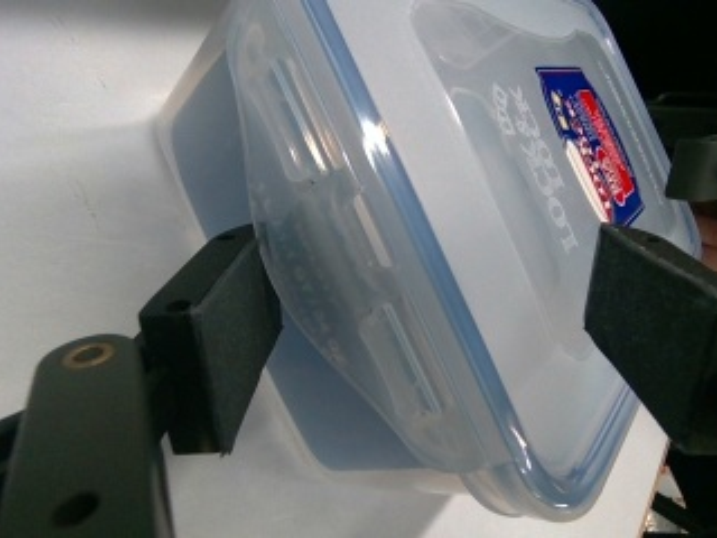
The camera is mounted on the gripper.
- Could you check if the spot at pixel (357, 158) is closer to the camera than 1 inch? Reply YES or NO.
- NO.
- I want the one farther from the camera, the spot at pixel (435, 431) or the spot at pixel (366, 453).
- The spot at pixel (366, 453).
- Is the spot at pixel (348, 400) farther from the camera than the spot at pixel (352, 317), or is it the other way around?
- The spot at pixel (348, 400).
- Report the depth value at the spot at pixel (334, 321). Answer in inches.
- 3.5 inches.
